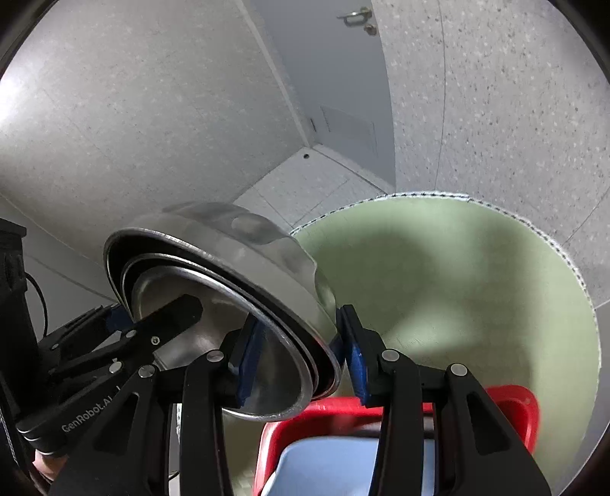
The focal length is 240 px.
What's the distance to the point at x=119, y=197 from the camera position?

116.9 cm

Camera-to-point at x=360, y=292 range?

23.8 cm

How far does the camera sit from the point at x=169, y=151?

122.0 cm

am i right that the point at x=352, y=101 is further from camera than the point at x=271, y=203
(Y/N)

N

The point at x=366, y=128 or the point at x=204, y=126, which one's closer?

the point at x=366, y=128

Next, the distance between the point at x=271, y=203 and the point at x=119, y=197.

107.6 cm

